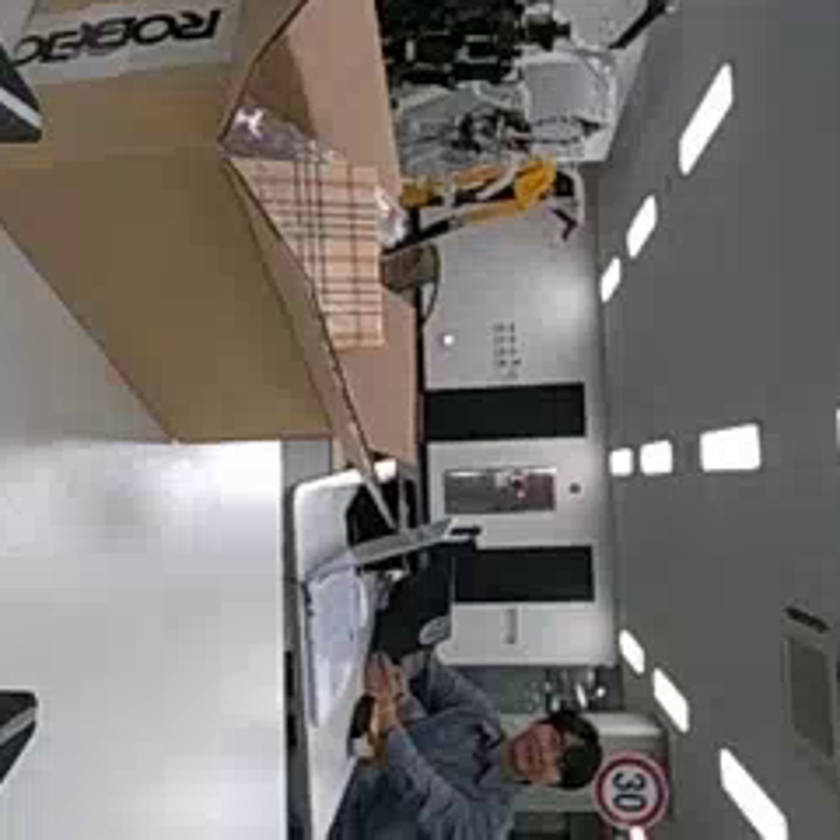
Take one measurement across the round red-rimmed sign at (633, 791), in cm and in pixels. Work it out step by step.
Actual size ≈ 42.9 cm
Endpoints: (596, 791), (666, 791)
Apparent size = 666 - 596 = 70 px
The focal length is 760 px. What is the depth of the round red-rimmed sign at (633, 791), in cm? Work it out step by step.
Depth = focal length * actual size / apparent size = 760 * 42.9 / 70 = 465.8 cm
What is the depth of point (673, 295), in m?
6.78
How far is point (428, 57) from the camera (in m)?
3.04
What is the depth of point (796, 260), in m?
4.13
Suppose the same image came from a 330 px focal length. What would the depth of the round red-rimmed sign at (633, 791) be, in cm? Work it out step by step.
Depth = focal length * actual size / apparent size = 330 * 42.9 / 70 = 202.2 cm
